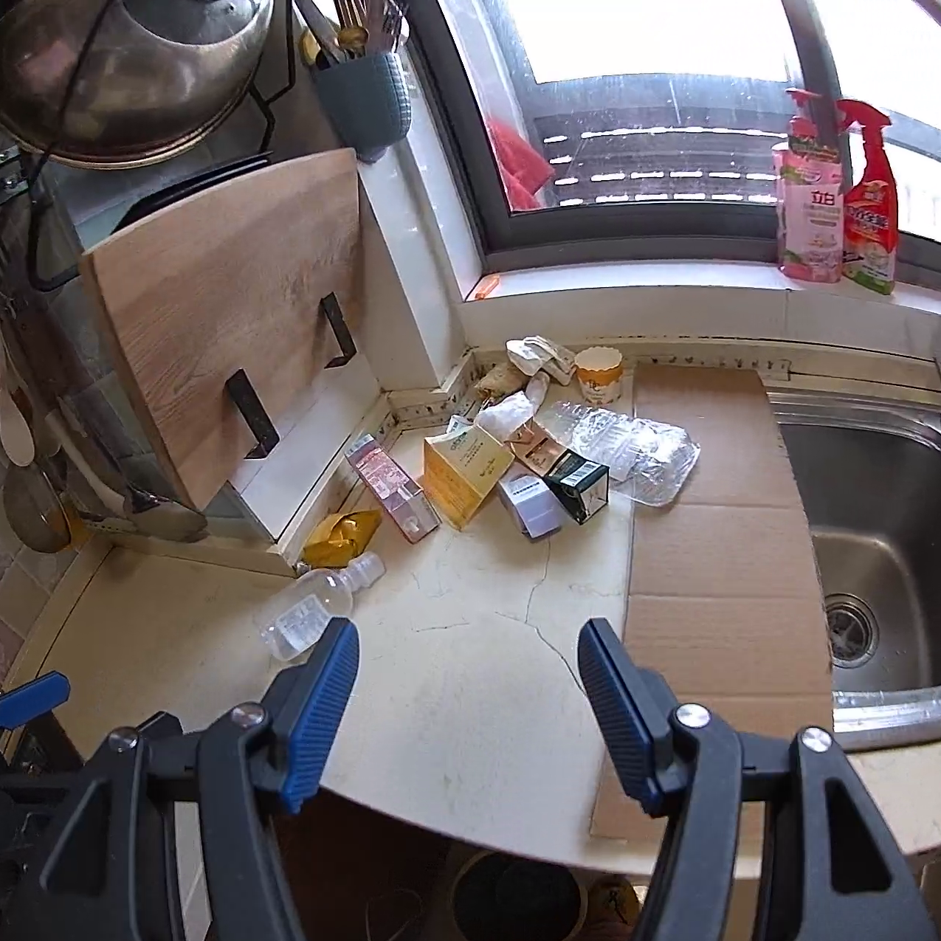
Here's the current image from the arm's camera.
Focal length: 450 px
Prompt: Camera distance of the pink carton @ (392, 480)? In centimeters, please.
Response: 42.3 cm

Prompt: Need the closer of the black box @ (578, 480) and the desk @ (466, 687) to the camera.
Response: the desk

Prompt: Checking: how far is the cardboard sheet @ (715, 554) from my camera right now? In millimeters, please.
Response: 316 mm

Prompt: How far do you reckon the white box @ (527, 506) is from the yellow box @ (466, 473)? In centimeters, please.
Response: 7.9 cm

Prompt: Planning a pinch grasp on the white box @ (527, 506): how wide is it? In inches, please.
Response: 1.5 in

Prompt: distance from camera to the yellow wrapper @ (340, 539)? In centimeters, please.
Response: 42.2 cm

